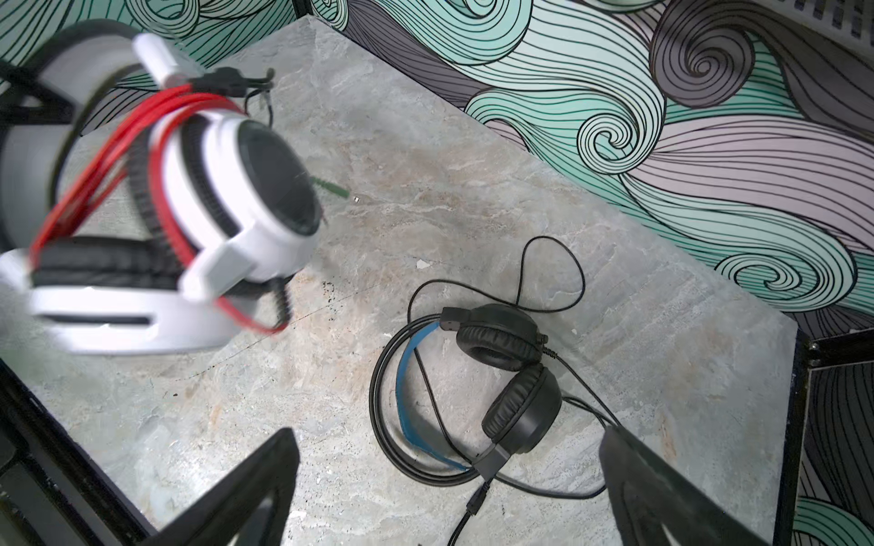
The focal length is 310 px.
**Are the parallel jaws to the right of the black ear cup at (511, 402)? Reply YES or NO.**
NO

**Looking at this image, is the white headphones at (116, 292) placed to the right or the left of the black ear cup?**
left

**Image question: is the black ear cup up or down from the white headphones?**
down

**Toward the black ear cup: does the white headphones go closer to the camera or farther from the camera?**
farther

